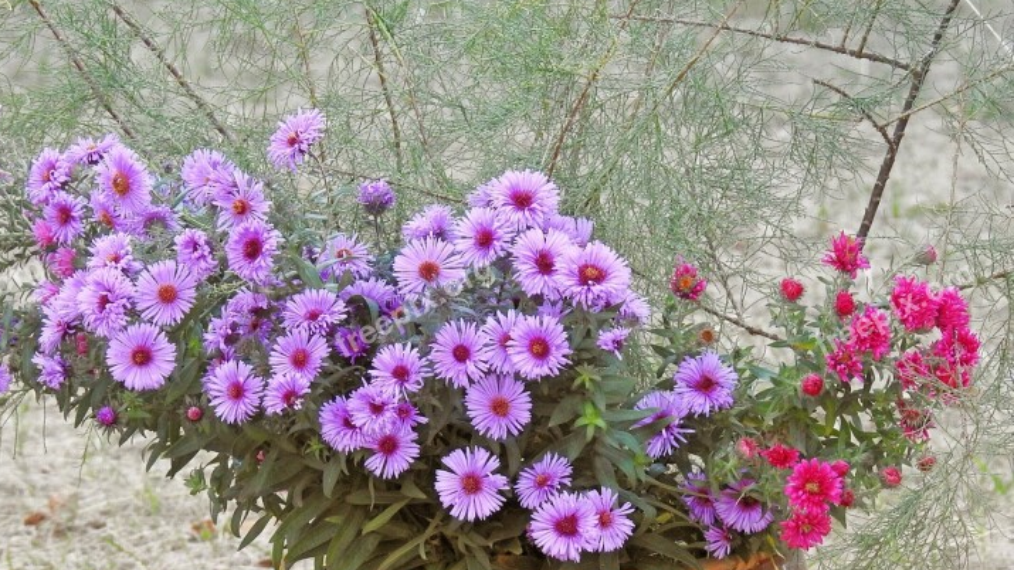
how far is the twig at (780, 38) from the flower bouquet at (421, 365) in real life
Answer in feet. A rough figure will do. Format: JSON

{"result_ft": 1}

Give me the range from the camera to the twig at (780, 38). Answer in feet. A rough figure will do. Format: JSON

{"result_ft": 4}

